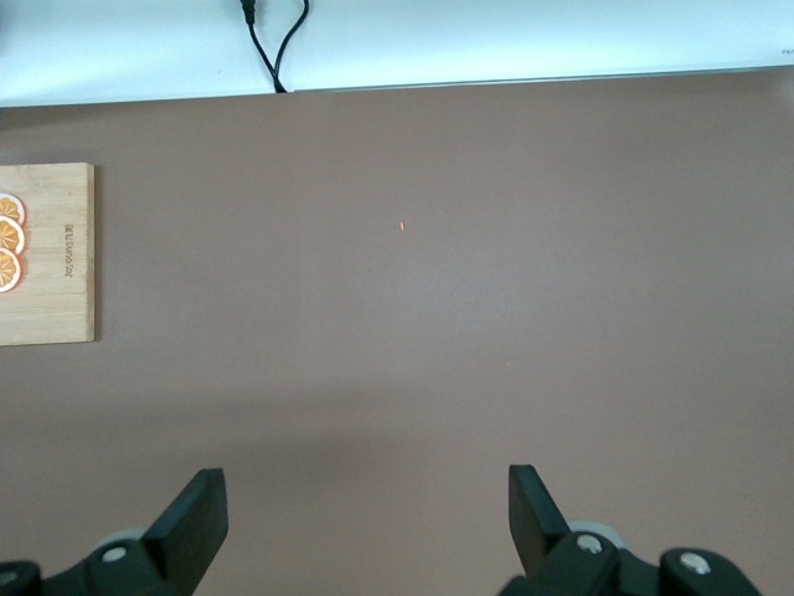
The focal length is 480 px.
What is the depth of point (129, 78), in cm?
65.8
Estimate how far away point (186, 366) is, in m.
0.628
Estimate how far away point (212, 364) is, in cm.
62.8
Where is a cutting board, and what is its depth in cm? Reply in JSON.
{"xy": [47, 304], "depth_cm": 62.2}
